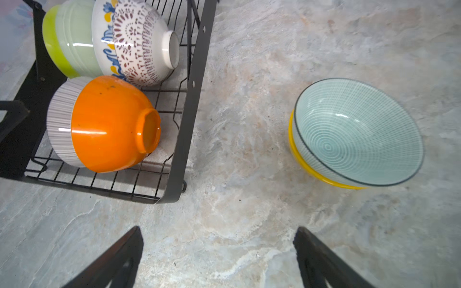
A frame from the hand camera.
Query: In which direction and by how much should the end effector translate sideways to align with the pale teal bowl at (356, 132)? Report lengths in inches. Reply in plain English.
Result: To be in line with the pale teal bowl at (356, 132), the fingertips should slide 6.4in to the right.
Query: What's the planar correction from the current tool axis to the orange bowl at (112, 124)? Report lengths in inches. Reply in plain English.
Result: The sideways and vertical offset from the gripper's axis to the orange bowl at (112, 124) is 4.8in to the left and 1.0in up.
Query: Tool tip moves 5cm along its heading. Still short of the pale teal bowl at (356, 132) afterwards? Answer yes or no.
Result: Yes
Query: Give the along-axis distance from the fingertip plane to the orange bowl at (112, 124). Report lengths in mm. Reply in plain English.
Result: The remaining forward travel before the fingers are even with the orange bowl at (112, 124) is 107mm.
